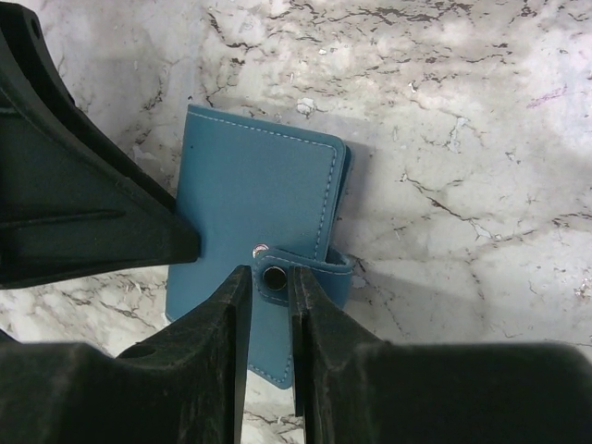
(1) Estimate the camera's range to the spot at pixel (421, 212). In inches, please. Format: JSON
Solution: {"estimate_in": 5.8}
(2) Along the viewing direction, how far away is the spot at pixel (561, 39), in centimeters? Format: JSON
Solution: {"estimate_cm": 12.0}
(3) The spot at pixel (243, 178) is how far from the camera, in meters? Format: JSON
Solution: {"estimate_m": 0.161}
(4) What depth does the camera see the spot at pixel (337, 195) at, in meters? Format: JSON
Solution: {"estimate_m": 0.145}
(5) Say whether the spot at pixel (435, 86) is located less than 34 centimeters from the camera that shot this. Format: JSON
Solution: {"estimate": true}
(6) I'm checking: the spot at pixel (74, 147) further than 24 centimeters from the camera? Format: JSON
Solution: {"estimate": false}
